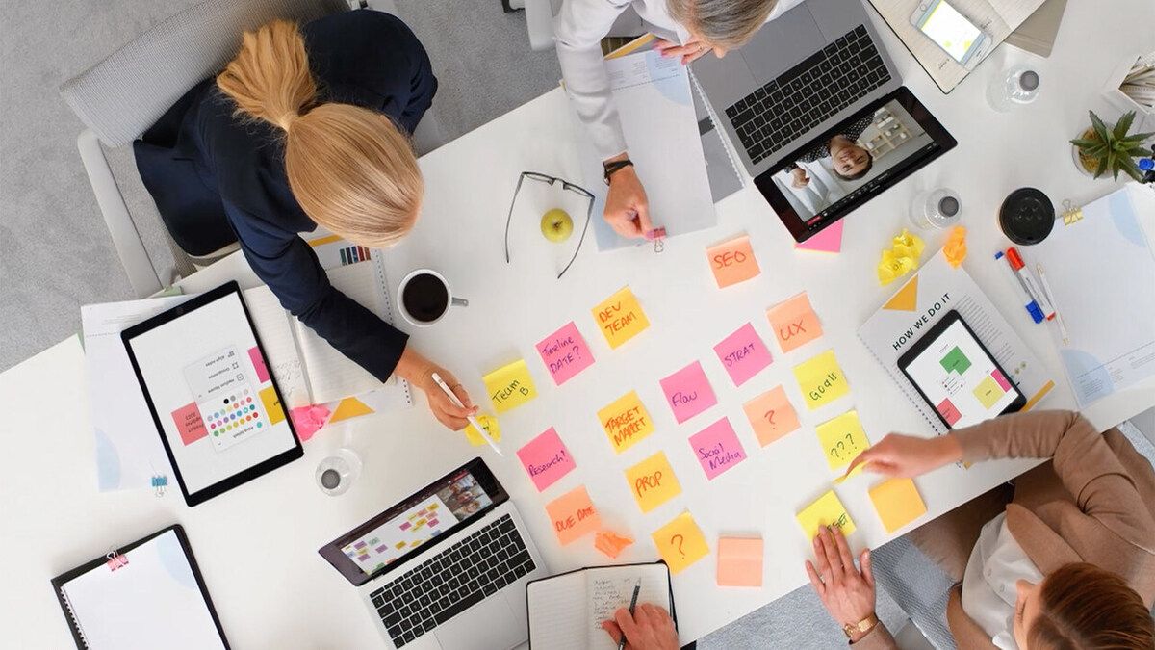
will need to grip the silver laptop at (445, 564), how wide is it 1.1 ft
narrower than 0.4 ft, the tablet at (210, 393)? No
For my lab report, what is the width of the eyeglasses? 0.5 ft
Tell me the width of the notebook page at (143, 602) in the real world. 0.7 ft
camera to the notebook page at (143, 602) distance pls 4.9 ft
